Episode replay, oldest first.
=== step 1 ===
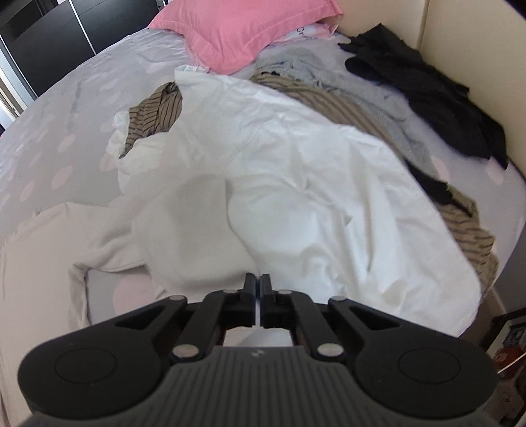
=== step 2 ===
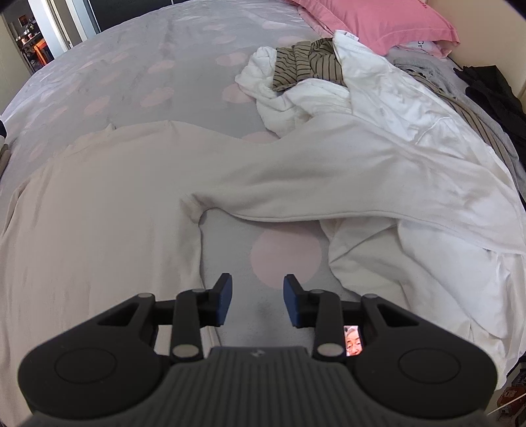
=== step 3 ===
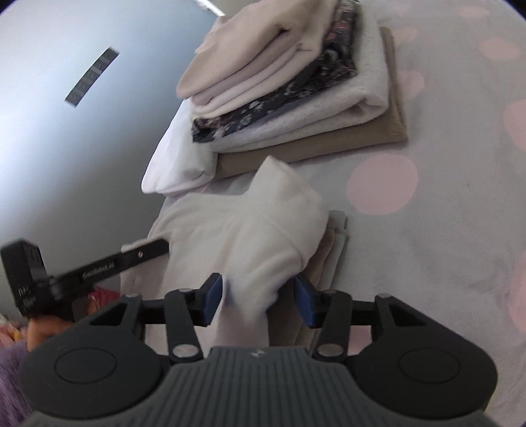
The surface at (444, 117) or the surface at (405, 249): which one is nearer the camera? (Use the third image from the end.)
The surface at (405, 249).
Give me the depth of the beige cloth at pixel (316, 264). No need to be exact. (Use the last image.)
19 cm.
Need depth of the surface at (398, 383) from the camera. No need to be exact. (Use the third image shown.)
4 cm.
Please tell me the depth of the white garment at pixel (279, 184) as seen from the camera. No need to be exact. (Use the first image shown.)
27 cm.
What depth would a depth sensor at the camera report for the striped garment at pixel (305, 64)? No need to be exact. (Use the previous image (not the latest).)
36 cm.
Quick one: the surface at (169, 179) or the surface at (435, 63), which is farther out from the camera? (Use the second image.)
The surface at (435, 63).
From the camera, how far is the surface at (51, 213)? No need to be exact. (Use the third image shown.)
96 cm.
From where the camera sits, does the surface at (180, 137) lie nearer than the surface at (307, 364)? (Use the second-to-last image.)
Nope.
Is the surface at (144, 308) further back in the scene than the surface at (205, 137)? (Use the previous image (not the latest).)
Nope.
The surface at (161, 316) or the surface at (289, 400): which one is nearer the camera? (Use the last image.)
The surface at (289, 400).
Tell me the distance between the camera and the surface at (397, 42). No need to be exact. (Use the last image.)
27 cm.
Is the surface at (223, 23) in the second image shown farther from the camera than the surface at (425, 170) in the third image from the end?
Yep.
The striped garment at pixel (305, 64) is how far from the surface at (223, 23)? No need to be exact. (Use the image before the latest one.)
50 cm.
